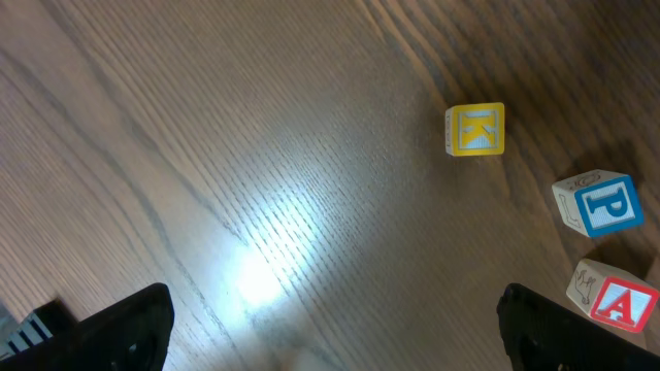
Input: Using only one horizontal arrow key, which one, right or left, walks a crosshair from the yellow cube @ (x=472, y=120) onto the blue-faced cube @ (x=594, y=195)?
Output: right
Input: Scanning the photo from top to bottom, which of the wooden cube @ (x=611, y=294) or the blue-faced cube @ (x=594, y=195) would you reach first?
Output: the blue-faced cube
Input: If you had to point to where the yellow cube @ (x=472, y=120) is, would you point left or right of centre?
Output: right
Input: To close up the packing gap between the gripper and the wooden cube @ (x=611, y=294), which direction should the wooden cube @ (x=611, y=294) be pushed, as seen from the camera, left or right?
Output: left
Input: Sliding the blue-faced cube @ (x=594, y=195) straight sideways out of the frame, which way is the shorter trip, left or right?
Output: right
